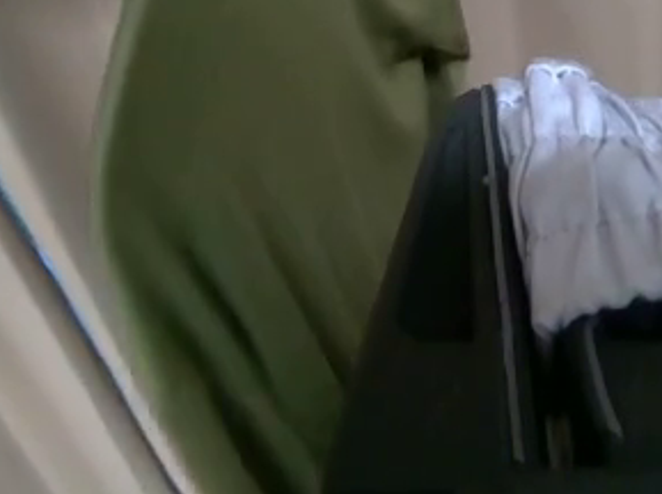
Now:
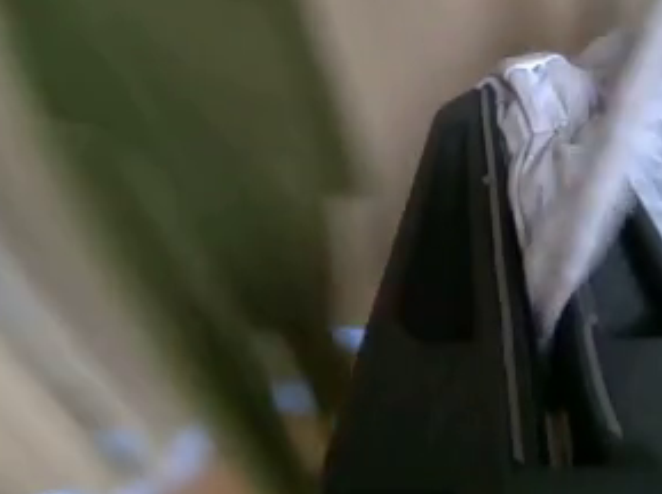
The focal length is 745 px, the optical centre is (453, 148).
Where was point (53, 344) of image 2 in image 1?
[163, 453]
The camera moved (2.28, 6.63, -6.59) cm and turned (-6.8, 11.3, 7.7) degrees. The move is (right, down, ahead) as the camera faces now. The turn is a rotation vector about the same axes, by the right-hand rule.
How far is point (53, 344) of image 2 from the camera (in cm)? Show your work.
In image 1: (163, 453)
Lens distortion: small
Corrected for the turn = (163, 453) rotated by (6.8, -11.3, -7.7) degrees = (38, 425)
Shift in y = 425 − 344 = 81 px
Pixels from centre = 425 − 148 = 277 px
Depth = (focal length × move down − pixels from centre × move ahead) / shift = (745 × 6.63 − 277 × (-6.59)) / 81 = (4939.35 − (-1825.43)) / 81 = 6764.78 / 81 = 83.5 cm
